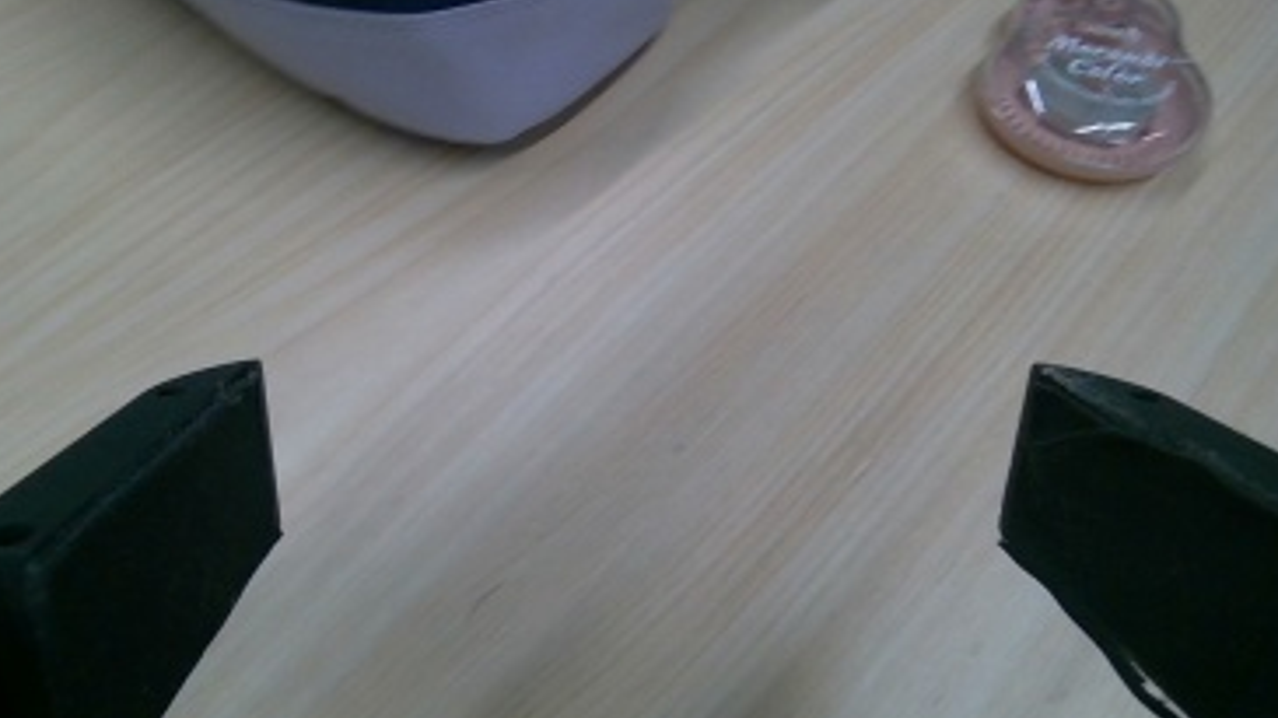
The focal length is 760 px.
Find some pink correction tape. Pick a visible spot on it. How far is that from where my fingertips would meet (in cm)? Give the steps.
Where the fingertips would meet: pixel (639, 401), depth ~ 11.4 cm
Pink correction tape: pixel (1090, 96), depth ~ 18.9 cm
Ahead = object depth - fingertip depth = 18.9 - 11.4 = 7.5 cm
Right of the fingertips ~ 12.0 cm
Down from the fingertips ~ -7.1 cm
Straight-line distance = sqrt(ahead**2 + right**2 + down**2) = sqrt(7.5**2 + 12.0**2 + (-7.1)**2) = 15.8 cm
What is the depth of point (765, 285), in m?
0.175
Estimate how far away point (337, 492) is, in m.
0.151
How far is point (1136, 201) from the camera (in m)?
0.186
